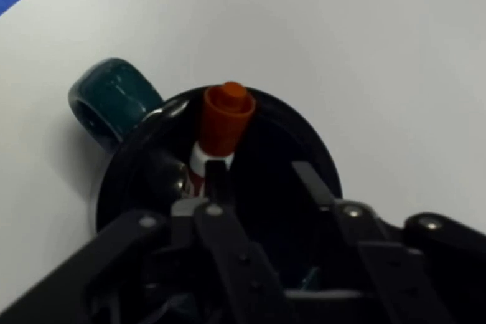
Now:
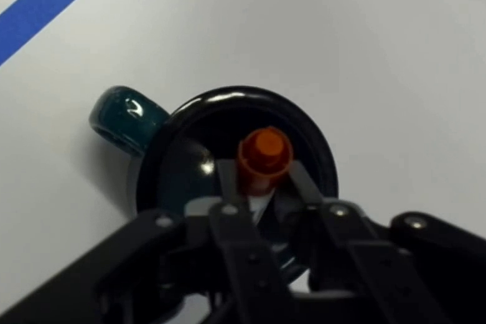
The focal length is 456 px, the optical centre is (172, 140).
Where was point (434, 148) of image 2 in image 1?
[439, 149]
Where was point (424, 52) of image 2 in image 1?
[426, 46]
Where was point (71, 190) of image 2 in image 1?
[40, 192]
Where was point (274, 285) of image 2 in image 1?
on the gripper
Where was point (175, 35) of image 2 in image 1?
[161, 20]
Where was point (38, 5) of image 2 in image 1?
out of view
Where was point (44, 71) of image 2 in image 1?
[11, 55]
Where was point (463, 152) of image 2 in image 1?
[470, 153]
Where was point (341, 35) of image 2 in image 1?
[340, 25]
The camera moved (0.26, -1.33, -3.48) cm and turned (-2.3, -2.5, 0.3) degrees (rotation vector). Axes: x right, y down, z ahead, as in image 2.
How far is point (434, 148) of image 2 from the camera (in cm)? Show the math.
Match in image 1: (439, 149)
Lens distortion: small
Corrected for the turn = (439, 149) rotated by (2.3, 2.5, -0.3) degrees = (466, 129)
Disparity in x = 466 - 434 = 32 px
Pixels from centre = 466 - 172 = 294 px
Depth = (focal length · move right - pixels from centre · move ahead) / disparity = (456 · 0.26 - 294 · (-3.48)) / 32 = (118.56 - (-1023.12)) / 32 = 1141.68 / 32 = 35.7 cm
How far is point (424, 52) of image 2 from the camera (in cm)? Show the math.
Match in image 1: (426, 46)
Lens distortion: small
Corrected for the turn = (426, 46) rotated by (2.3, 2.5, -0.3) degrees = (455, 23)
Disparity in x = 455 - 424 = 31 px
Pixels from centre = 455 - 172 = 283 px
Depth = (focal length · move right - pixels from centre · move ahead) / disparity = (456 · 0.26 - 283 · (-3.48)) / 31 = (118.56 - (-984.84)) / 31 = 1103.4 / 31 = 35.6 cm
